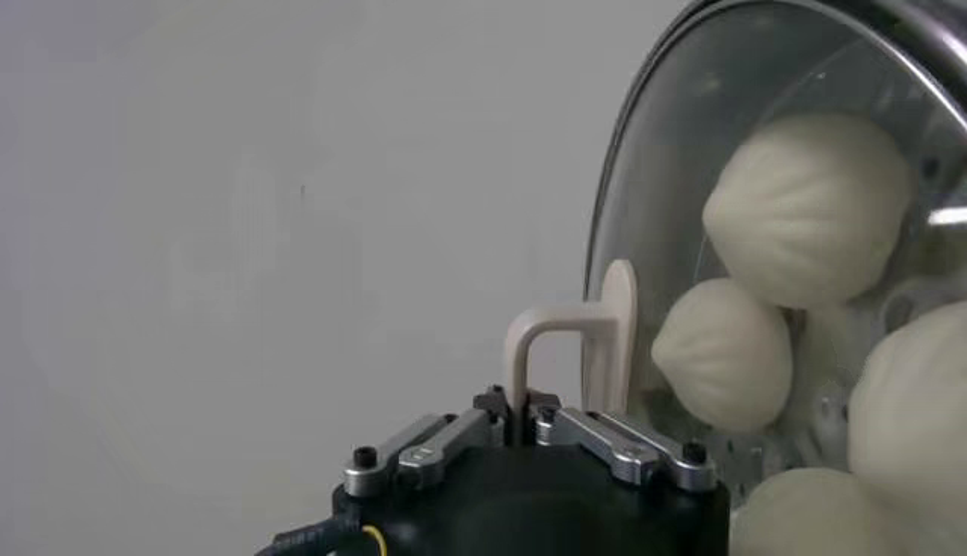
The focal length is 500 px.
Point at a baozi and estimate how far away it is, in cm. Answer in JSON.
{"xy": [807, 203], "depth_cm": 17.1}
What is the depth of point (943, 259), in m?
0.158
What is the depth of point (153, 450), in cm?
46.9
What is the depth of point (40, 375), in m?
0.470
